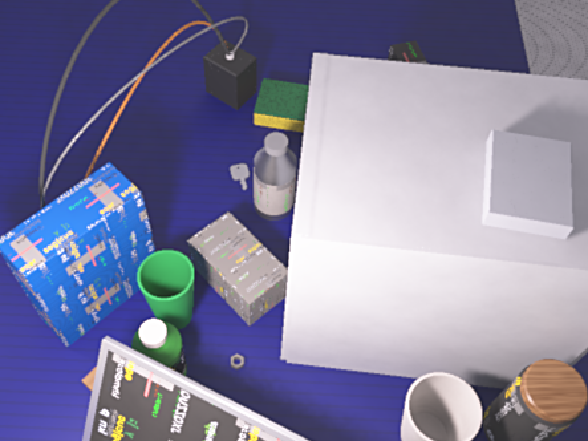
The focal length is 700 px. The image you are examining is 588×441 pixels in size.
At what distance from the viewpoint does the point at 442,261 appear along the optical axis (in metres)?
0.65

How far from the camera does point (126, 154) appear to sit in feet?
3.53

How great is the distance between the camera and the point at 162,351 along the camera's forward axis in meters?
0.81

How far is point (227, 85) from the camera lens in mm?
1099

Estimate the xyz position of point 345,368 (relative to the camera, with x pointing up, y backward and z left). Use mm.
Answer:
(-191, -907, -66)

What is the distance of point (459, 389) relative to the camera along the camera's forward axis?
81.0 centimetres

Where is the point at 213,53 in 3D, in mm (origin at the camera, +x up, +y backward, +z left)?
(259, -1089, 126)

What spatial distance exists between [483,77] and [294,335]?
0.36 meters

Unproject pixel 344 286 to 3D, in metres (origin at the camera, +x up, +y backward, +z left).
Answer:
(-0.067, -0.716, -0.051)

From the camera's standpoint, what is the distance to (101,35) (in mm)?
1212

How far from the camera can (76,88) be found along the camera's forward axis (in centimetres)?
114.5

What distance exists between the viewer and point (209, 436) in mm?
719

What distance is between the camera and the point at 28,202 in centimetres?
102.2

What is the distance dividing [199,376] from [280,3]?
0.71 meters
